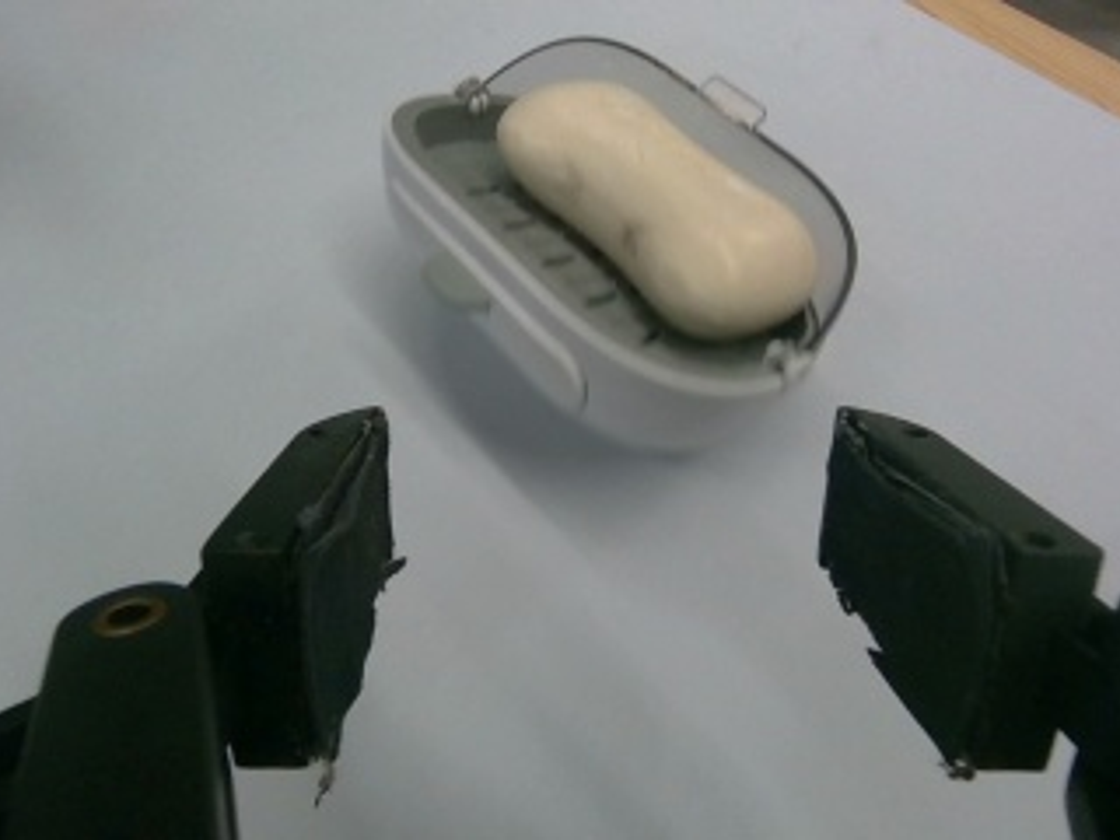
- the soap bar width estimate: 3 cm
- measured depth of the soap bar: 17 cm
